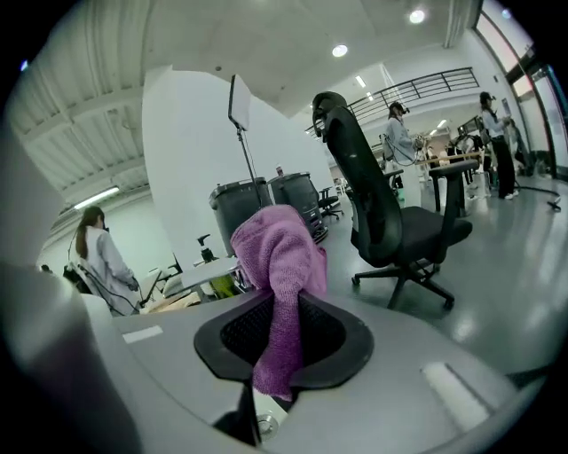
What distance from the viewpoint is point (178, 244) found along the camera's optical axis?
72.8 cm

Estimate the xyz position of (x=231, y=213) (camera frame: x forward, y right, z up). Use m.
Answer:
(1.133, -0.481, 0.105)

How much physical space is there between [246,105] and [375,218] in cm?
123.2

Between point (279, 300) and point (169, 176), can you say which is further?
point (169, 176)

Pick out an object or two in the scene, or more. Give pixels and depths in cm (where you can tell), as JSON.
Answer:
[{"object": "cloth", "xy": [280, 266]}, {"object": "black office chair", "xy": [390, 205], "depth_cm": 40.8}]

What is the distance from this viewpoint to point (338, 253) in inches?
56.35

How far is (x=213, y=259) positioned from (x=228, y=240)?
3.015ft

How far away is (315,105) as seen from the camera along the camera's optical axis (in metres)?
0.486

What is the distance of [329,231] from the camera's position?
2139 millimetres

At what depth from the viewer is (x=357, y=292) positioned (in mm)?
811

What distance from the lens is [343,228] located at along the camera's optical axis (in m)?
2.110

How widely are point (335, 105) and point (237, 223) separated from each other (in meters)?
1.076

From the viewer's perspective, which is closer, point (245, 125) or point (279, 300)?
point (279, 300)

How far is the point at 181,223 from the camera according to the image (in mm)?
760

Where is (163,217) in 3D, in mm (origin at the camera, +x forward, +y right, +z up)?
(689, -784, 48)

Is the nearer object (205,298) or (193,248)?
(205,298)

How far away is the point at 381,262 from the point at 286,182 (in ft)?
4.780

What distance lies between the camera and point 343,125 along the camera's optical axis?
376 mm
